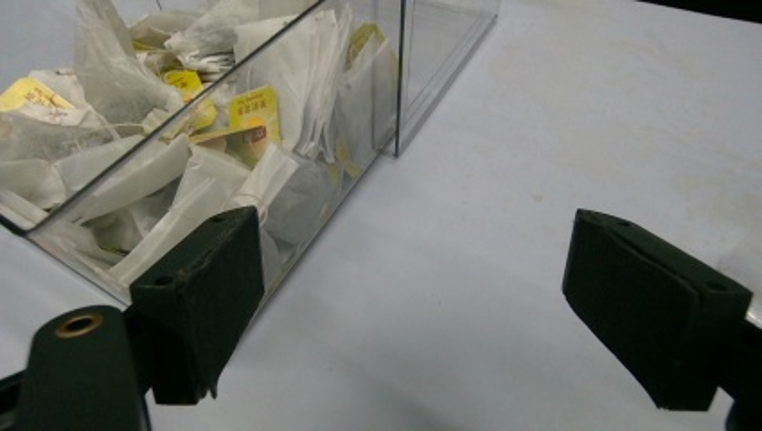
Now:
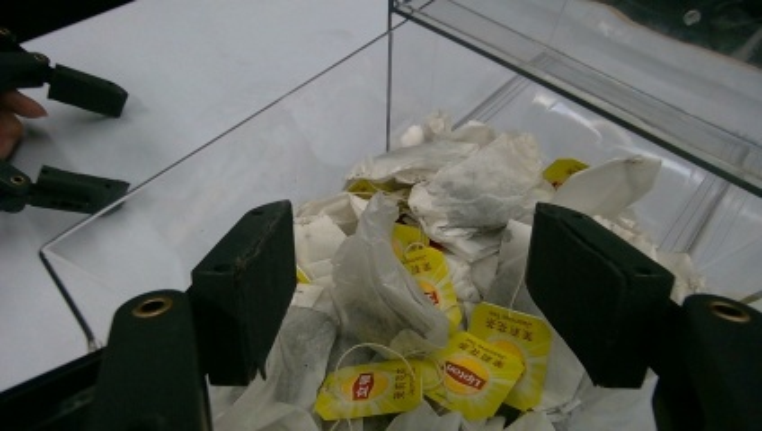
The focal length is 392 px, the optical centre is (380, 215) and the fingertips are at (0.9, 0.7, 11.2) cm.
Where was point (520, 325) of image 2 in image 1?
[257, 99]
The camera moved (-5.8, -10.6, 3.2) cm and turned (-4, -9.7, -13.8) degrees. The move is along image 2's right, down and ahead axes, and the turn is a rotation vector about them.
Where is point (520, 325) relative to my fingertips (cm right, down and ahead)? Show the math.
Same point in image 1: (257, 99)
Lens distortion: small
Without the rotation = (257, 99) rotated by (4, 9.7, 13.8) degrees = (358, 55)
Shift in y = 55 - 325 = -270 px
Pixels from centre = 55 - 215 = -160 px
Depth = (focal length * move down - pixels from centre * move ahead) / shift = (392 * (-10.6) - (-160) * 3.2) / (-270) = (-4155.2 - (-512)) / (-270) = -3643.2 / (-270) = 13.5 cm
Right of the camera = (x - centre x) * depth / focal length = (520 - 380) * 13.5 / 392 = 4.8 cm
Down from the camera = (y - centre y) * depth / focal length = (325 - 215) * 13.5 / 392 = 3.8 cm
Offset = (right, down, depth) - fingertips = (4.8, 3.8, 13.5) - (0.9, 0.7, 11.2) = (3.9, 3.1, 2.3) cm
Would closing now pinch that exact spot? no
